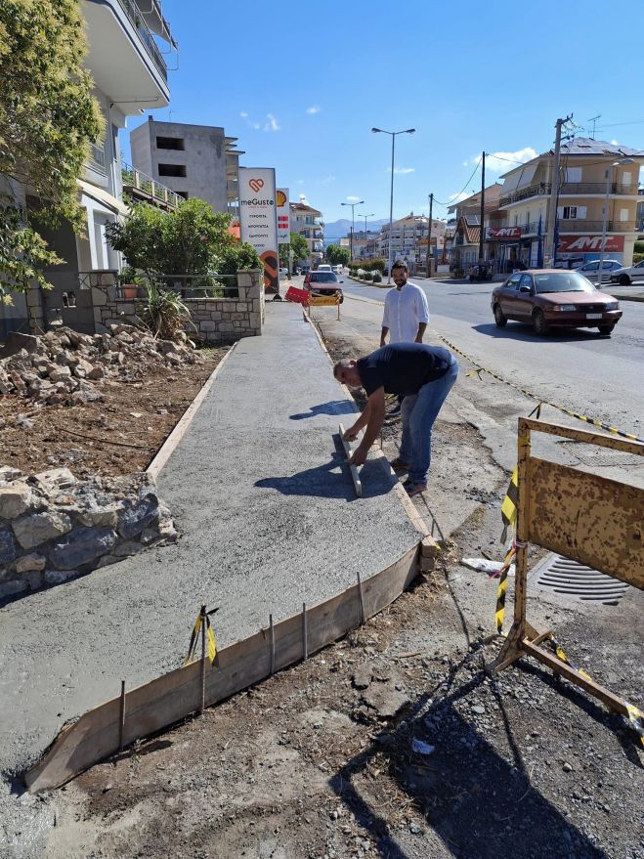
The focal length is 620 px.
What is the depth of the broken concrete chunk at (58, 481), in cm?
413.7
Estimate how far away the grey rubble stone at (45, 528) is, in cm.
365.0
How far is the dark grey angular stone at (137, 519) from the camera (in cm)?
405.9
